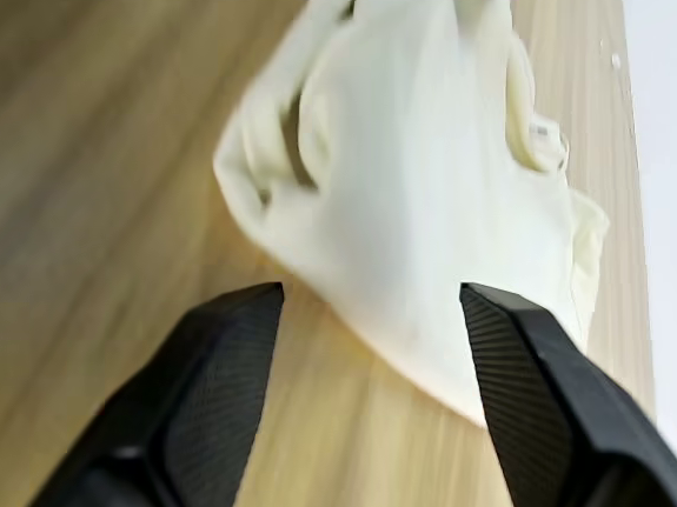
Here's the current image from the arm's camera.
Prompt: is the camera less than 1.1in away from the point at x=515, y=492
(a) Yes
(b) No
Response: b

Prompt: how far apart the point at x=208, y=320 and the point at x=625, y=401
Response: 3in

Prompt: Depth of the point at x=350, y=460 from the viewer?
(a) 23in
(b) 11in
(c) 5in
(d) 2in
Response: c

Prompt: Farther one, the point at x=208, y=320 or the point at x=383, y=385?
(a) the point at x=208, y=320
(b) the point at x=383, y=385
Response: b

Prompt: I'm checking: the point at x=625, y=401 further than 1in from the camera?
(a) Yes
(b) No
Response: a

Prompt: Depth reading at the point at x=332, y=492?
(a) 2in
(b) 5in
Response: b

